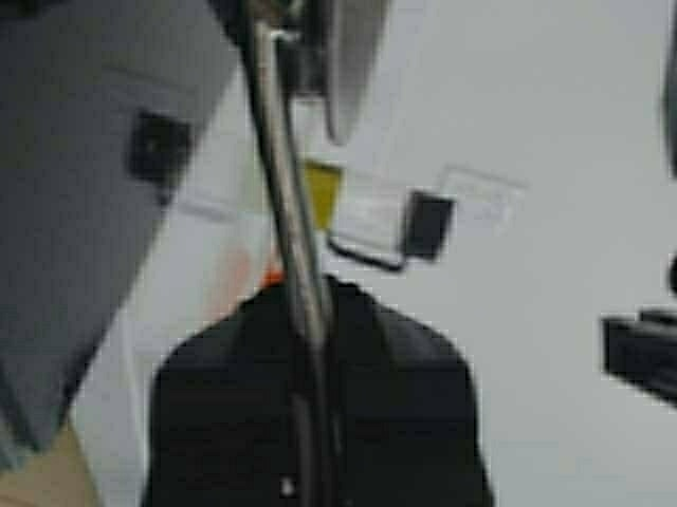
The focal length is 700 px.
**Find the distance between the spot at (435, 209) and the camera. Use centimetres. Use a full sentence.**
By my estimate, the spot at (435, 209) is 79.6 cm from the camera.

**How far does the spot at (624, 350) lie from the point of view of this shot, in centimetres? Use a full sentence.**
The image puts the spot at (624, 350) at a depth of 33.9 cm.

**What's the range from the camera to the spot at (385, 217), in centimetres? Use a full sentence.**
The spot at (385, 217) is at a depth of 80.8 cm.

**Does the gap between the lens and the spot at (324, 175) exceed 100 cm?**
No.

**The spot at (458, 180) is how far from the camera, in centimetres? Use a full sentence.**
The distance from the camera to the spot at (458, 180) is 98.5 cm.

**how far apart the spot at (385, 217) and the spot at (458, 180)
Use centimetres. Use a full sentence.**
Between the spot at (385, 217) and the spot at (458, 180), the distance is 22.1 cm.

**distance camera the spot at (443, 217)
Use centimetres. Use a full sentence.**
From where the picture was taken, the spot at (443, 217) is about 79.2 cm away.

